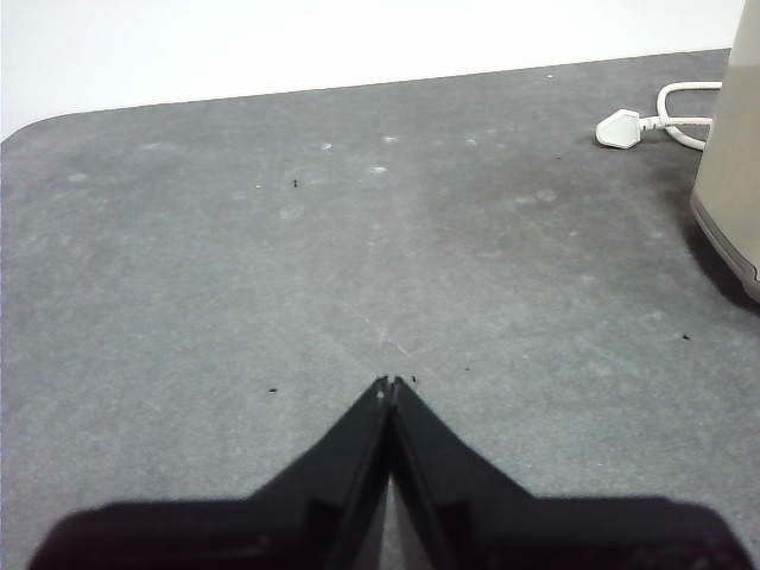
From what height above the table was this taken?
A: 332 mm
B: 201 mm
B
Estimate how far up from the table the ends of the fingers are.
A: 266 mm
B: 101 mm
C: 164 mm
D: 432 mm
B
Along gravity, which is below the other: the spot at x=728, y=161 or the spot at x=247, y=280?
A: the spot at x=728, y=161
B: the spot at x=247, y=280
B
